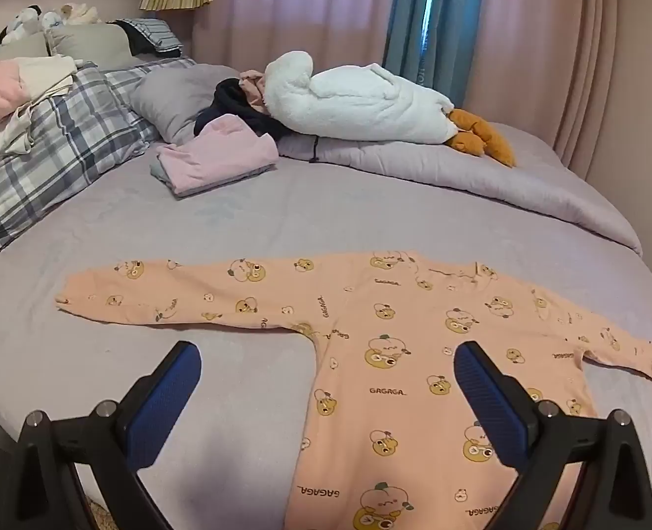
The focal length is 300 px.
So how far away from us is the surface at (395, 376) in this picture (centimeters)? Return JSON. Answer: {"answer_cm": 26.8}
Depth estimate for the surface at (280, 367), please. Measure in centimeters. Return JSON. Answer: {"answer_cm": 26.7}
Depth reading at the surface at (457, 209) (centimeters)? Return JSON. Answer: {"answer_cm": 57.5}
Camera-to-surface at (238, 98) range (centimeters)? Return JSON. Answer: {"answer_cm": 63.6}
